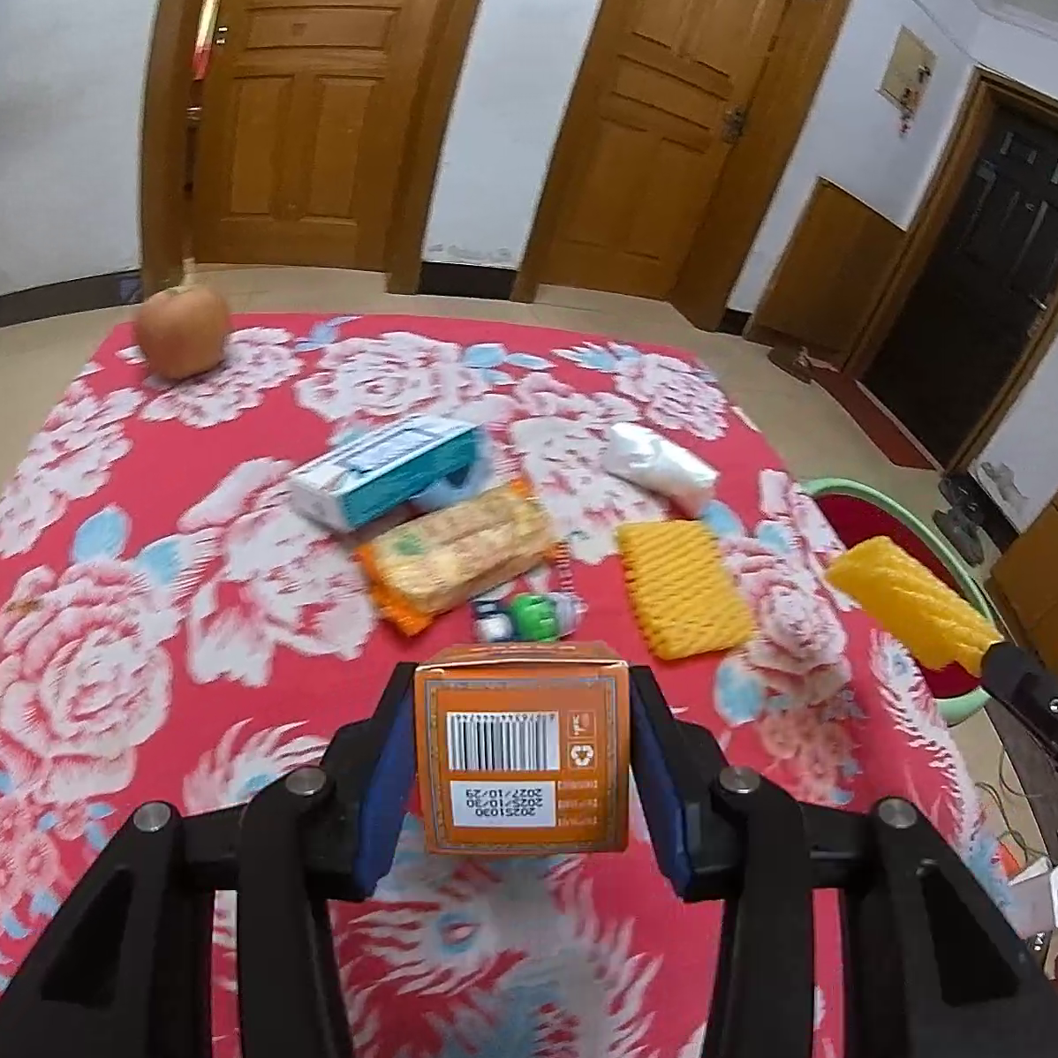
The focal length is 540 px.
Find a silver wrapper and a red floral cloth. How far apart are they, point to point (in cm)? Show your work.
Silver wrapper: pixel (642, 458), depth ≈ 31.9 cm
Red floral cloth: pixel (151, 633), depth ≈ 18.5 cm
Difference across the image ≈ 24.2 cm
Depth difference = 31.9 - 18.5 = 13.4 cm
Straight-line distance = sqrt(difference across the image^2 + depth difference^2) = sqrt(24.2^2 + 13.4^2) = 27.7 cm
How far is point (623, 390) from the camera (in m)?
0.419
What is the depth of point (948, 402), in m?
2.024
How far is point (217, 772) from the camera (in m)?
0.158
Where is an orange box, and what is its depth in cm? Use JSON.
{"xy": [519, 729], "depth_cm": 10.4}
